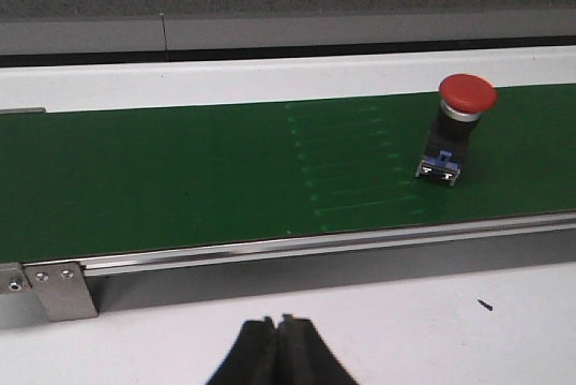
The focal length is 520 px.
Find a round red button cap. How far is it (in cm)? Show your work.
Location: (469, 93)
Endpoints: (440, 93), (496, 93)
Apparent size = 496 - 440 = 56 px
Real size ≈ 3.8 cm
Depth = focal length × real size / apparent size = 520 × 3.8 / 56 = 35.3 cm
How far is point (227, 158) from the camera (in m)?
0.408
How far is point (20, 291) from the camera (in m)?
0.342
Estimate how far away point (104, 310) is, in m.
0.395
